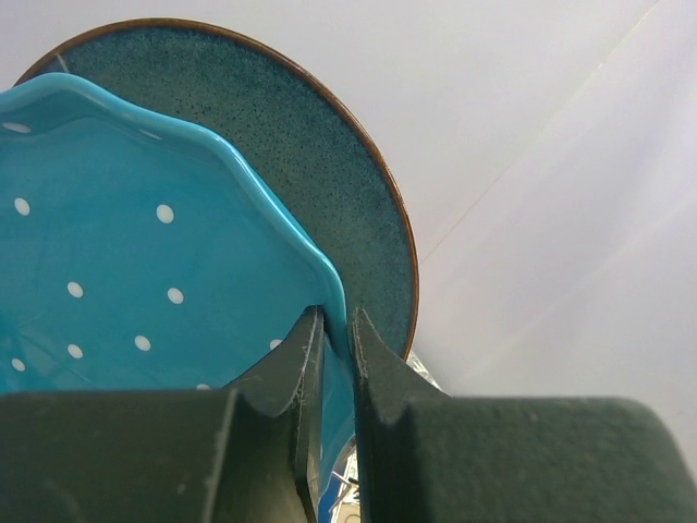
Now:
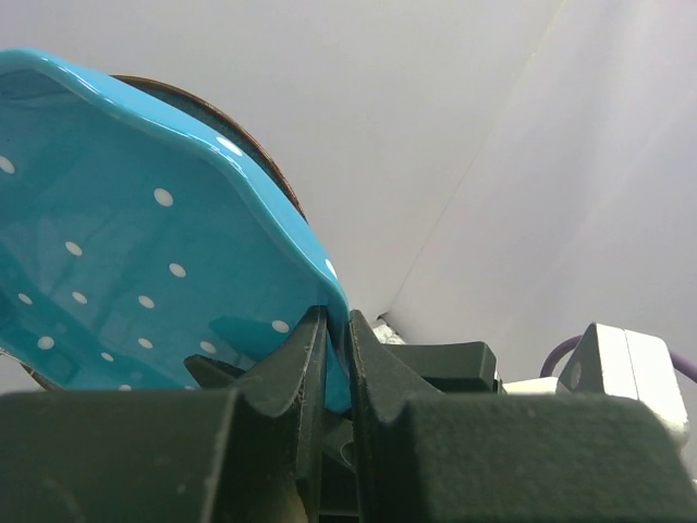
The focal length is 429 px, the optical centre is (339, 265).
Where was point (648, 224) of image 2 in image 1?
[685, 267]
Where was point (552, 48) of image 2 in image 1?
[626, 60]
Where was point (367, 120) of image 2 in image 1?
[424, 105]
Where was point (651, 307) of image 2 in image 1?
[668, 350]
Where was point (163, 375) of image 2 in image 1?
hidden
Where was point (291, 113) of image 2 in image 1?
[350, 85]
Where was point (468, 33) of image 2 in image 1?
[549, 28]
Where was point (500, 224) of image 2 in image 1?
[527, 236]
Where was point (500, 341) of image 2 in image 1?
[502, 353]
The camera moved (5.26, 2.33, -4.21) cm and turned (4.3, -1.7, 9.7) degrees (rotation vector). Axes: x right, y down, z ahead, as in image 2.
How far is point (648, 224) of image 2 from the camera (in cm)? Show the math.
Match in image 1: (685, 267)
Lens distortion: small
With the camera's turn undone = (685, 267) rotated by (-4.3, 1.7, -9.7) degrees = (704, 239)
Disparity in x = 704 − 648 = 56 px
Pixels from centre = 704 − 339 = 365 px
Depth = (focal length × move right − pixels from centre × move ahead) ÷ disparity = (429 × 5.26 − 365 × (-4.21)) ÷ 56 = (2256.54 − (-1536.65)) ÷ 56 = 3793.19 ÷ 56 = 67.7 cm
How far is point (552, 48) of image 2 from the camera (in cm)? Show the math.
Match in image 1: (626, 60)
Lens distortion: small
With the camera's turn undone = (626, 60) rotated by (-4.3, 1.7, -9.7) degrees = (598, 50)
Disparity in x = 598 − 552 = 46 px
Pixels from centre = 598 − 339 = 259 px
Depth = (focal length × move right − pixels from centre × move ahead) ÷ disparity = (429 × 5.26 − 259 × (-4.21)) ÷ 46 = (2256.54 − (-1090.39)) ÷ 46 = 3346.93 ÷ 46 = 72.8 cm
